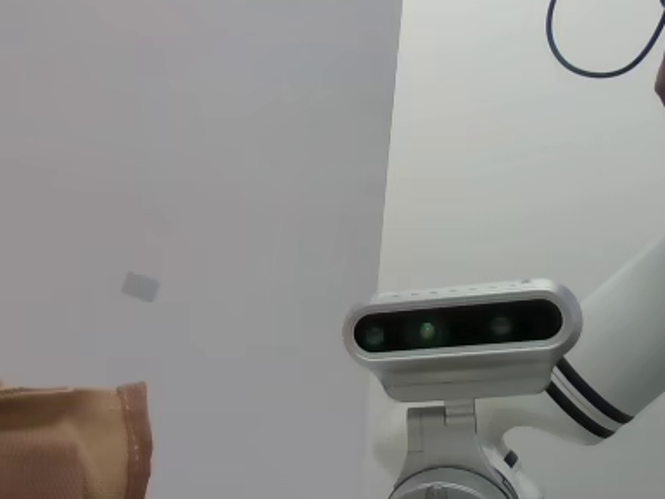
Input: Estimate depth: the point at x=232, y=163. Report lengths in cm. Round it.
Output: 91 cm
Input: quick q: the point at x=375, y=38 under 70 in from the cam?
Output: Yes
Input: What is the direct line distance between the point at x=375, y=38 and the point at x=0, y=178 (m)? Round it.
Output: 0.35 m
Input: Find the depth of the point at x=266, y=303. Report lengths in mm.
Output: 911 mm
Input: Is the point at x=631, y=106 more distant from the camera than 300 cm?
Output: No
